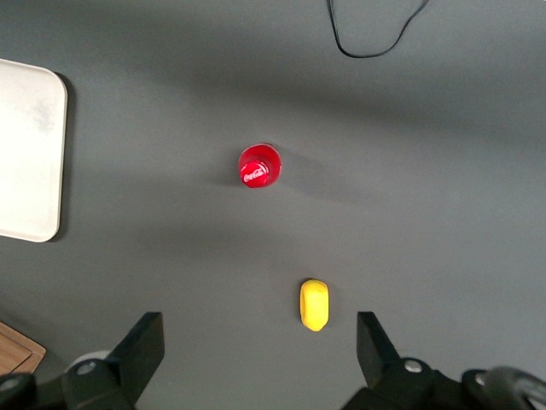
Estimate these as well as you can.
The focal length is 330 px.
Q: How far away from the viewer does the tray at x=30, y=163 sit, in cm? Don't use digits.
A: fifty-one centimetres
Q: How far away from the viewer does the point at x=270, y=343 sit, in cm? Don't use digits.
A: fifty-seven centimetres
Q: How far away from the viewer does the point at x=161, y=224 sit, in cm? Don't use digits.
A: fifty-two centimetres
